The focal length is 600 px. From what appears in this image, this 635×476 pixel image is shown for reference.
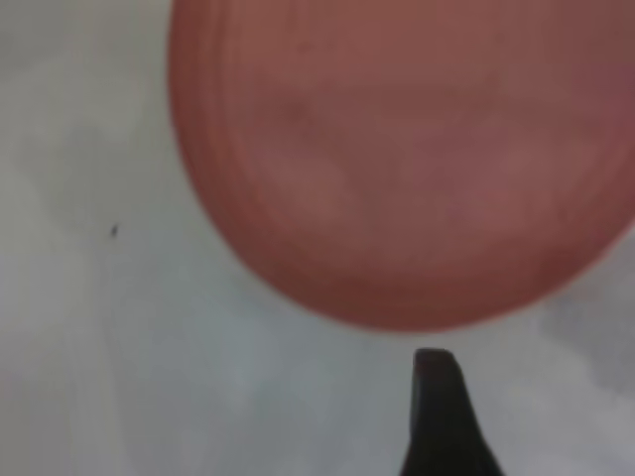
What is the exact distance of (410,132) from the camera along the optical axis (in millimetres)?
239

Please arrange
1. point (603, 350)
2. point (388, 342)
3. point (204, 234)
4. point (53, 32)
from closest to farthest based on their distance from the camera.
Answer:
point (603, 350), point (388, 342), point (204, 234), point (53, 32)

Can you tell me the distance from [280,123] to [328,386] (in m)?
0.119

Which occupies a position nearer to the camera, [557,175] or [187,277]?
[557,175]

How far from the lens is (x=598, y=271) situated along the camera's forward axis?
0.698ft

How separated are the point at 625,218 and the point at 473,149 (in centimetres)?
5.7

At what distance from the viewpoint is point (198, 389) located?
0.305 metres

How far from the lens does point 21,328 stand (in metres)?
0.369

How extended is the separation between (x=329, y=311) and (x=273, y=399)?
58mm

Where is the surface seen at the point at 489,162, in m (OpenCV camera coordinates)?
(0.066, -0.030, 0.225)

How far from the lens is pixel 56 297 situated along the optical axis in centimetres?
35.1

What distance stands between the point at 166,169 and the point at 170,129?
20 mm

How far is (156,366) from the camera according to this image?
0.318 metres

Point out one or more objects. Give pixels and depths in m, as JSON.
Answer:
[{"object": "pink plate", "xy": [417, 149], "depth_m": 0.238}]

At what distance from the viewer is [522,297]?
223 millimetres

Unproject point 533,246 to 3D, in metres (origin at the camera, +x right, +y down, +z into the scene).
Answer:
(0.080, 0.001, 0.220)

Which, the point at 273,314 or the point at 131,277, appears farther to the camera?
the point at 131,277

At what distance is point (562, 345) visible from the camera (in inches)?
8.66
